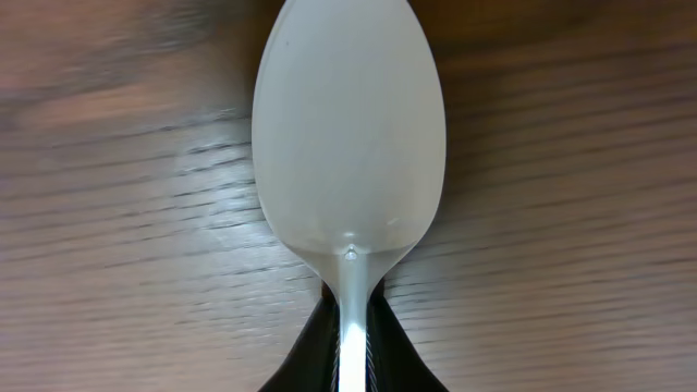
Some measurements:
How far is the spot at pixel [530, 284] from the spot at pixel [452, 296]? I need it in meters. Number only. 0.020
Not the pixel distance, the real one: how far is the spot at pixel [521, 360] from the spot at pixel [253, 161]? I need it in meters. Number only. 0.101
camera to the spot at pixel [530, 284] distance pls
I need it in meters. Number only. 0.091
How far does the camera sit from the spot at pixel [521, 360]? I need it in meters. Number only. 0.109
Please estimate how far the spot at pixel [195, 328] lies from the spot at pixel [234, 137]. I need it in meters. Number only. 0.065
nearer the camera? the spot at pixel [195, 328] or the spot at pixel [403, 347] spot at pixel [403, 347]
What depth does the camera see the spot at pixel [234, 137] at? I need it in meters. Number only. 0.071
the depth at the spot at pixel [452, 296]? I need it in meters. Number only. 0.094
